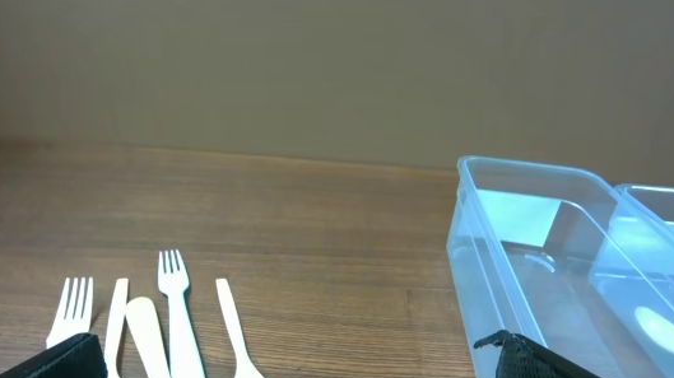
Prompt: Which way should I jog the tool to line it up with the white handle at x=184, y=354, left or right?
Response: Left

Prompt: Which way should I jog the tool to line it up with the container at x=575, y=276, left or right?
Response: Right

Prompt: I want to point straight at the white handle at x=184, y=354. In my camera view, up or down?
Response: Down

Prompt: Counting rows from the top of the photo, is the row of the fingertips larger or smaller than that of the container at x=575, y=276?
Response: Larger

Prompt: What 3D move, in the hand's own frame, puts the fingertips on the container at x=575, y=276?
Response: 27.1 cm to the right, 16.9 cm down, 26.6 cm forward

